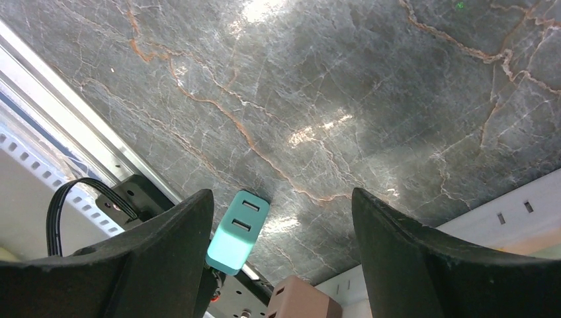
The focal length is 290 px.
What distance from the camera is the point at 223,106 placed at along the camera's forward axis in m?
0.168

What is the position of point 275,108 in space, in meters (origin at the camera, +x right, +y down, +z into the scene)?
(-0.005, -0.029, 0.159)

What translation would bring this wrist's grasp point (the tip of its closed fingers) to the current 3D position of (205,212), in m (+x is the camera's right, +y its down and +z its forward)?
(-0.035, 0.006, -0.015)

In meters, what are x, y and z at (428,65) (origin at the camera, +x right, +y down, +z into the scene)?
(0.064, -0.042, 0.126)

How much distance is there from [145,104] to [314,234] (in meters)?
0.147

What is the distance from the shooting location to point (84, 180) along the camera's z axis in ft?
0.662

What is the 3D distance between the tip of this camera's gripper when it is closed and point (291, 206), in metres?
0.056

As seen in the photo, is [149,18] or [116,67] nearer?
[149,18]

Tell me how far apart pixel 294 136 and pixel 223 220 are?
70 millimetres

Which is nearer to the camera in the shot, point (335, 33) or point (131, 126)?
point (335, 33)

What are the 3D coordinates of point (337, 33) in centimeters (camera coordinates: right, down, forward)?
(2.3, -5.7, 12.9)

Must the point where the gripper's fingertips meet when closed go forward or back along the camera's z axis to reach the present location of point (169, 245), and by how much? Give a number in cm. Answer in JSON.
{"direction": "back", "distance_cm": 5.8}

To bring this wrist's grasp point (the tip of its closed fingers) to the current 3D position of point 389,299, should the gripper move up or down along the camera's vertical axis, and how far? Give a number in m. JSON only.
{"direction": "down", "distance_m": 0.029}

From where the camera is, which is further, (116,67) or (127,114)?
(127,114)

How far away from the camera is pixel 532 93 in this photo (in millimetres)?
122

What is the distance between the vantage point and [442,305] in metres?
0.065

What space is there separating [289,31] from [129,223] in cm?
22.3

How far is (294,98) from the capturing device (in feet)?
0.503

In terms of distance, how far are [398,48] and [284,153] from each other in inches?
3.34

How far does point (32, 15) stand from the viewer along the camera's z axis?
16.6 centimetres

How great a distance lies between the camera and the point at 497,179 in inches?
5.87

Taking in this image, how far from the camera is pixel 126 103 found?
0.613 feet

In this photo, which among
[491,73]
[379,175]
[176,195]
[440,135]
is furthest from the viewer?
[176,195]

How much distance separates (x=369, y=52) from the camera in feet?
0.426

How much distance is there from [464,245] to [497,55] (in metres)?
0.086

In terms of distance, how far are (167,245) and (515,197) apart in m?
0.164

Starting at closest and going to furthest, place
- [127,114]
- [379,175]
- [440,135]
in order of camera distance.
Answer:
[440,135], [379,175], [127,114]
